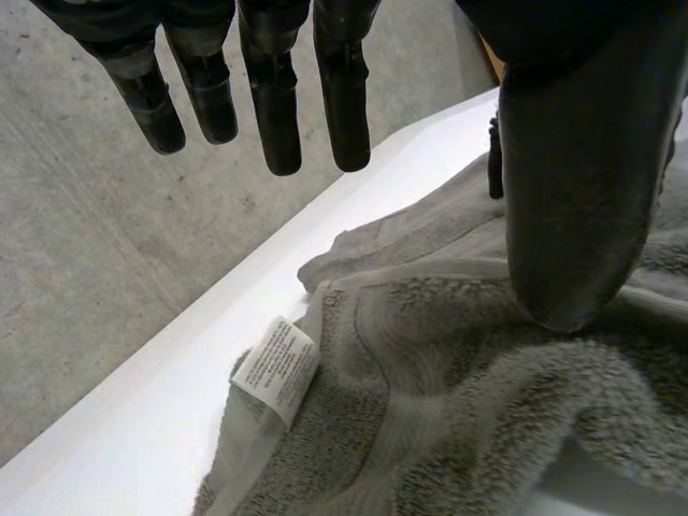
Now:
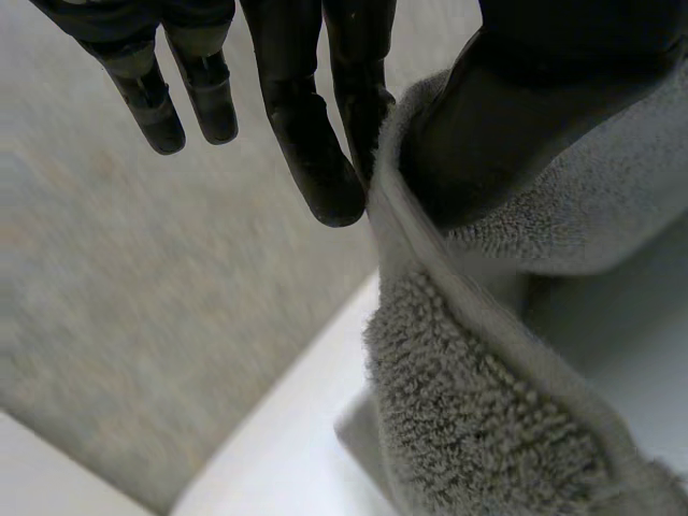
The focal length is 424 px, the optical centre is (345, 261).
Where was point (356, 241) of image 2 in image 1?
[123, 306]
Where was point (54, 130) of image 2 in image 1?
out of view
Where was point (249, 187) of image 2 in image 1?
out of view
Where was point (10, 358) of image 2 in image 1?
out of view
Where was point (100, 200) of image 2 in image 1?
out of view
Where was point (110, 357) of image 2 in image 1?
out of view
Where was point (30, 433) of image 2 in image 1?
out of view
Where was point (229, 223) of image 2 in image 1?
out of view
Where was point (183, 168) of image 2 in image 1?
out of view
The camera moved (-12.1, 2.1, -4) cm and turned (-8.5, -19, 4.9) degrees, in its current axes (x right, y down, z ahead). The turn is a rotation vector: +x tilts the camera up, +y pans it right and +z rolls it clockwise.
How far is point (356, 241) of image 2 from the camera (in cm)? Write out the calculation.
Same point in image 1: (123, 306)
Lens distortion: small
Without the rotation = (123, 306) rotated by (8.5, 19, -4.9) degrees = (283, 252)
Shift in x = 283 - 356 = -73 px
Pixels from centre = 283 - 345 = -62 px
Depth = (focal length · move right - pixels from centre · move ahead) / shift = (424 · (-12.1) - (-62) · (-4)) / (-73) = (-5130.4 - 248) / (-73) = -5378.4 / (-73) = 73.7 cm
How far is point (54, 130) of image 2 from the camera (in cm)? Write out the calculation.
Same point in image 1: out of view, so can't triangulate
Estimated depth ≈ 56.5 cm
